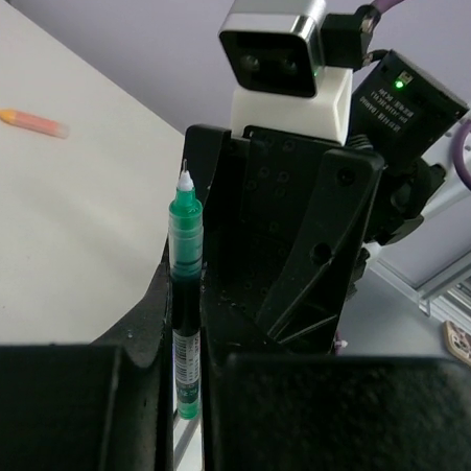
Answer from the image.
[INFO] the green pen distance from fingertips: 4 cm.
